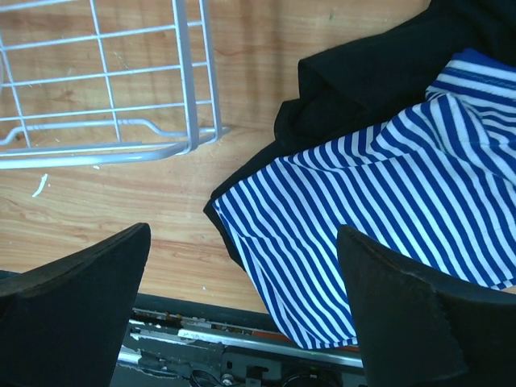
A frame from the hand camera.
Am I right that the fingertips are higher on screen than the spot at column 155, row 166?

no

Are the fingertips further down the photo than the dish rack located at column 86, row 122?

yes

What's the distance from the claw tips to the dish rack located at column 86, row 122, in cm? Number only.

22.8

